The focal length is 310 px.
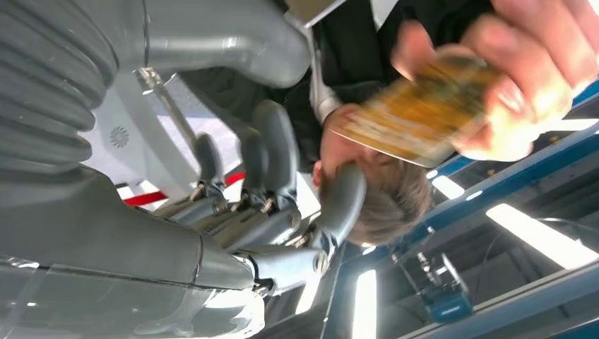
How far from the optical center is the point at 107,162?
4.489ft

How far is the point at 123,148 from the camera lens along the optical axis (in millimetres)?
1312

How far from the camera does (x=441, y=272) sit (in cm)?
208.3

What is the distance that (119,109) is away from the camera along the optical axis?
4.216 ft

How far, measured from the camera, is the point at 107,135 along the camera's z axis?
1.293 metres

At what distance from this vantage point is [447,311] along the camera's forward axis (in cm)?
200.6
